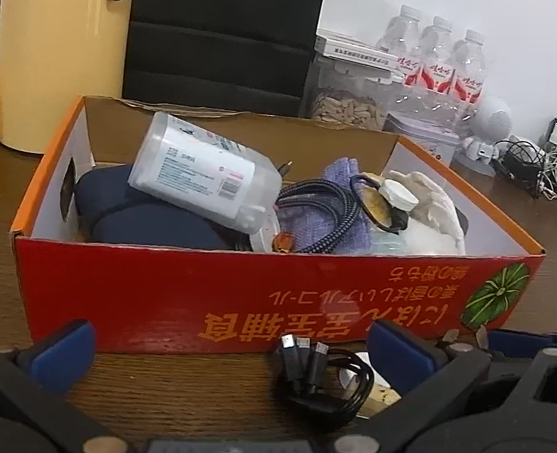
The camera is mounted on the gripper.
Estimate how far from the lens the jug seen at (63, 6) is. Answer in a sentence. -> From where the picture was taken, the jug seen at (63, 6) is about 31.3 cm away.
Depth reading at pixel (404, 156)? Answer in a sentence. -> In camera coordinates, pixel (404, 156) has a depth of 43.5 cm.
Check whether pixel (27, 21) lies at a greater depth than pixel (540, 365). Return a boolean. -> true
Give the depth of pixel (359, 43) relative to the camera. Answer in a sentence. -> The z-distance from the camera to pixel (359, 43) is 53.1 cm.
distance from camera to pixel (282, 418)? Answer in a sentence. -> Seen from the camera, pixel (282, 418) lies at a depth of 19.6 cm.
